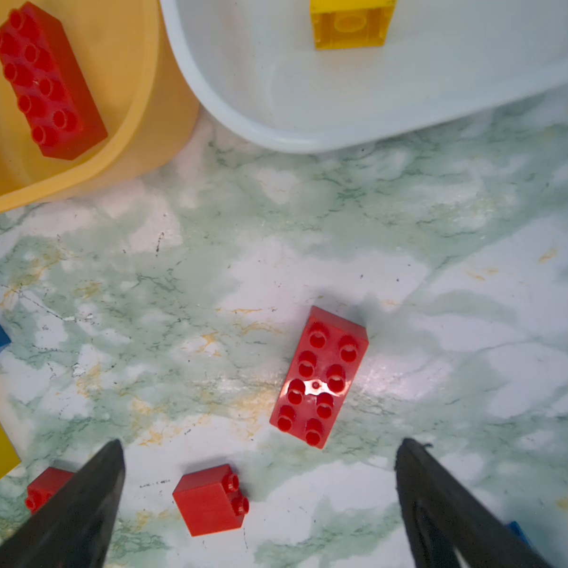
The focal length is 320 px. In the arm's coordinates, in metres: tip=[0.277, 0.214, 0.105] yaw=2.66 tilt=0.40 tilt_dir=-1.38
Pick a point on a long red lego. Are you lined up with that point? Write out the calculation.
Long red lego: at (319, 377)
Where the gripper would land: (288, 357)
Gap right in the image ≈ 0.016 m
Gap up in the image ≈ -0.009 m
Image right, in the arm's axes = (cos(yaw), sin(yaw)) = (cos(2.66), sin(2.66)) = (-0.886, 0.463)
Image up, in the arm's axes = (-sin(yaw), cos(yaw)) = (-0.463, -0.886)
Move = gap right × image right + gap up × image up = 0.016 × (-0.886, 0.463) + (-0.009) × (-0.463, -0.886) = (-0.010, 0.015) m
New position = tip + move = (0.277, 0.214) + (-0.010, 0.015) = (0.267, 0.229) m
Distance to move = √((-0.010)² + 0.015²) = 0.018 m
Lined up (within 0.02 m)? 0.018 < 0.02, so yes
